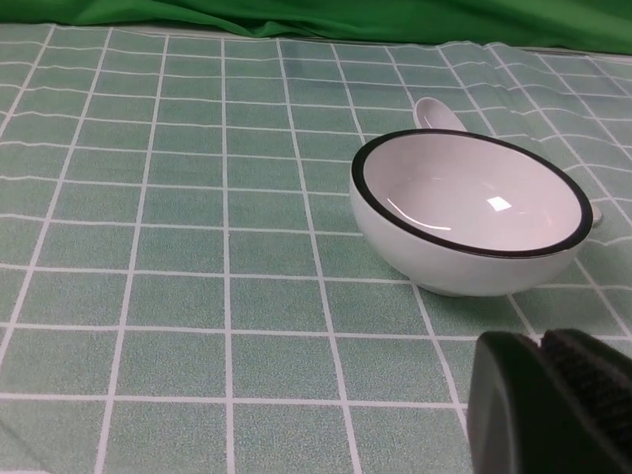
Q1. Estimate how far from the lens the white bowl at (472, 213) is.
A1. Seen from the camera, the white bowl at (472, 213) lies at a depth of 0.368 m.

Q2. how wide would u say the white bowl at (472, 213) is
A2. Side to side, the width of the white bowl at (472, 213) is about 0.109 m.

